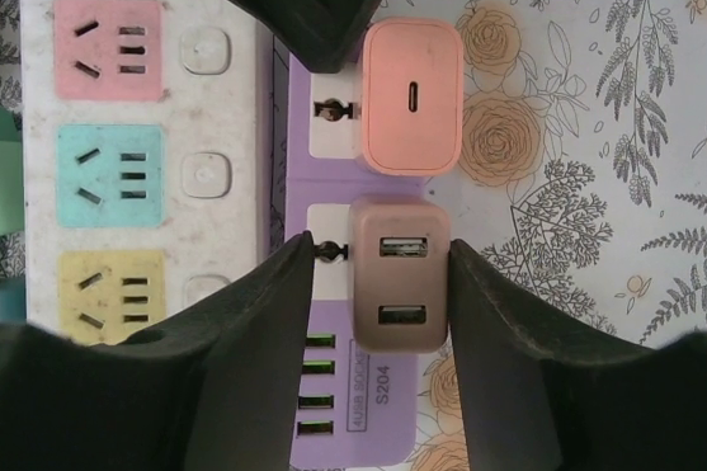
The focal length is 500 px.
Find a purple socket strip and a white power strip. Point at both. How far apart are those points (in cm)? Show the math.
Purple socket strip: at (371, 386), depth ≈ 17.8 cm
White power strip: at (212, 116), depth ≈ 16.9 cm
Offset in the image plane ≈ 10.9 cm
Depth offset = 17.8 - 16.9 = 0.9 cm
Distance = √(offset in the image plane² + depth offset²) = √(10.9² + 0.9²) = 10.9 cm
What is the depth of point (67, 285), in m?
0.164
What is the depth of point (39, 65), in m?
0.162
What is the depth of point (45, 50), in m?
0.162
